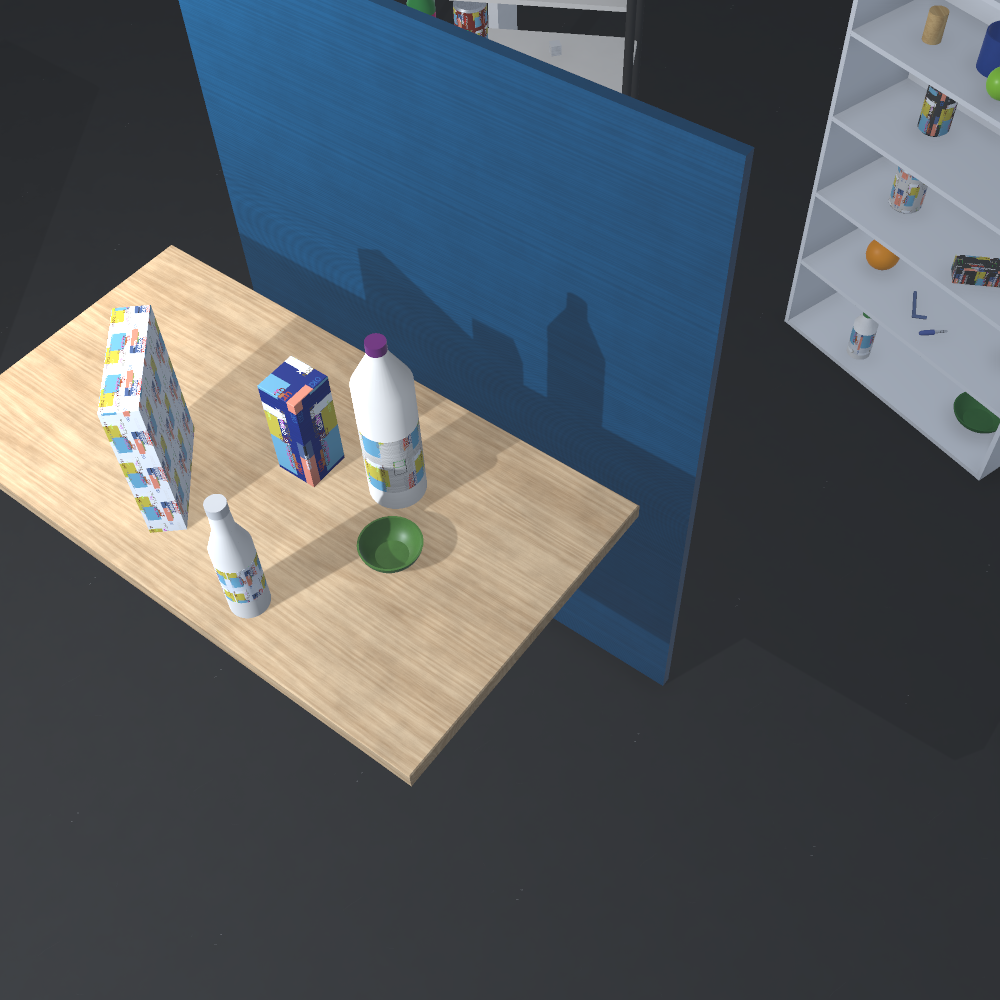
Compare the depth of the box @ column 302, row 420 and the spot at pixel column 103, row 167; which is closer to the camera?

The box @ column 302, row 420

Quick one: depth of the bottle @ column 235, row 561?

5.3 feet

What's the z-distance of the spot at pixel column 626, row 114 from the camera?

5.1 feet

